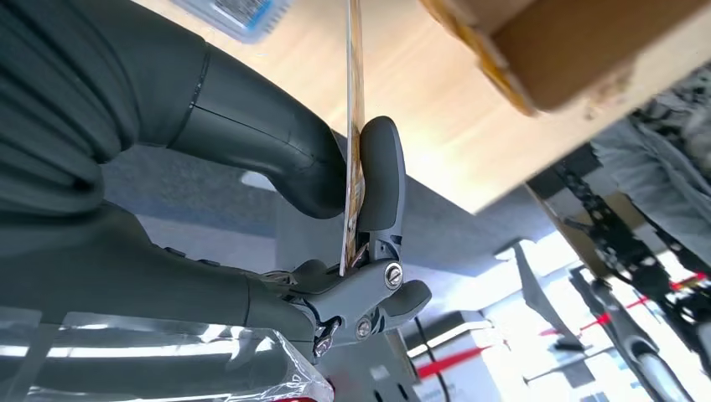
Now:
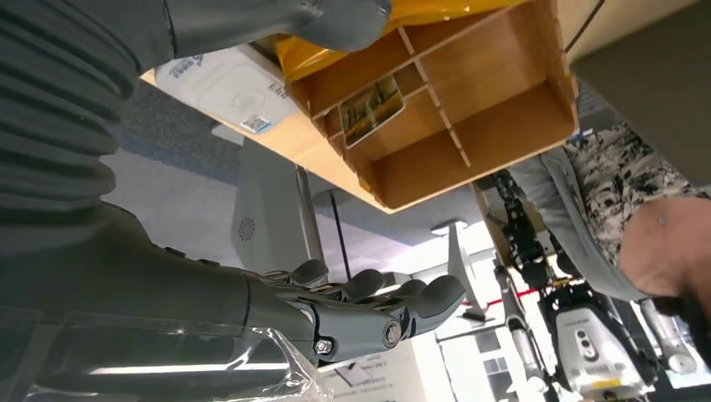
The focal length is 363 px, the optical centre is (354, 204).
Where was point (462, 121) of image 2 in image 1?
out of view
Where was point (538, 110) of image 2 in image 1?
out of view
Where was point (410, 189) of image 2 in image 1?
[593, 52]
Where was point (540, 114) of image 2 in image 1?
out of view
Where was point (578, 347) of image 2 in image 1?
out of view
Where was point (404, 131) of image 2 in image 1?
out of view
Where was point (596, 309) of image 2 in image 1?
out of view
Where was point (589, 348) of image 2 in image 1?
out of view
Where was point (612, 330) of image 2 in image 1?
out of view
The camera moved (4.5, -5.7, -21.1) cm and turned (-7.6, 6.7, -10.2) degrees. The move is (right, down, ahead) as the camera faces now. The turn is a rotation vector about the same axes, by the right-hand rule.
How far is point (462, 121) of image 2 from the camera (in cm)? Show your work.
In image 1: out of view, so can't triangulate
Estimated depth: about 36.8 cm
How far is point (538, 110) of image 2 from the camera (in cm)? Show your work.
In image 1: out of view, so can't triangulate
Estimated depth: about 33.4 cm
